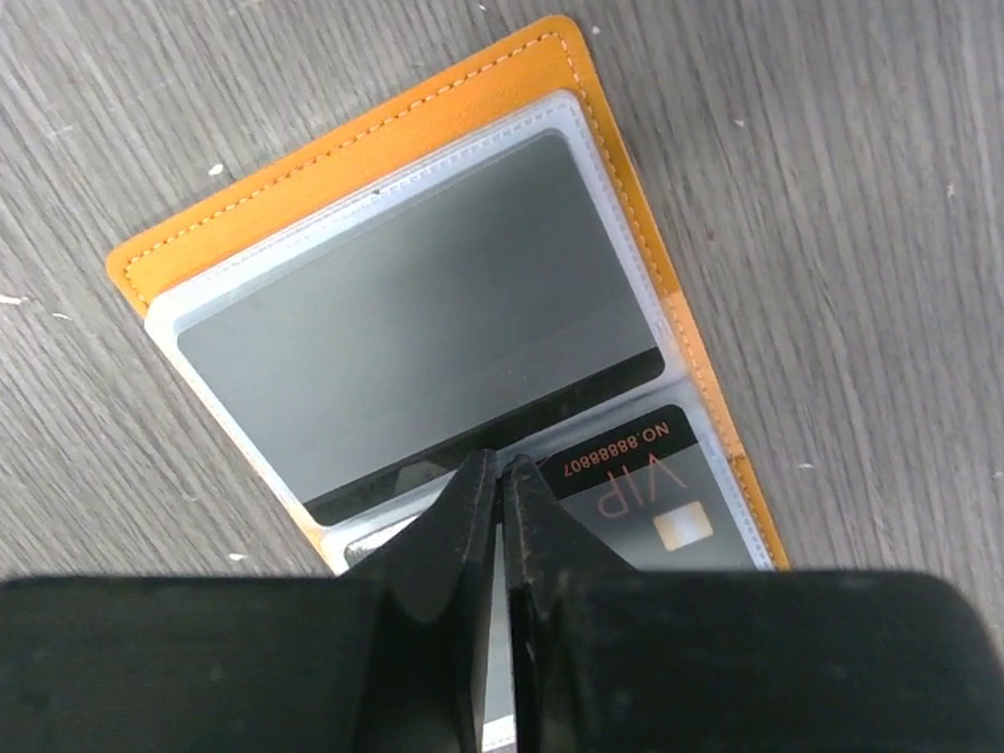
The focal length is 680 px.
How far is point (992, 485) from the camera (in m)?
0.162
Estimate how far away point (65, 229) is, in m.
0.140
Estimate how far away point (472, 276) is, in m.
0.131
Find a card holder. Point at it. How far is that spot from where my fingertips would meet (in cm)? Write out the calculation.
Where the fingertips would meet: pixel (495, 467), depth ≈ 14.9 cm
Card holder: pixel (408, 301), depth ≈ 13.2 cm
Forward = object depth - fingertip depth = 13.2 - 14.9 = -1.7 cm
Right of the fingertips ≈ -1.7 cm
Down from the fingertips ≈ -3.4 cm
Total distance = √(forward² + right² + down²) = √((-1.7)² + (-1.7)² + (-3.4)²) = 4.2 cm
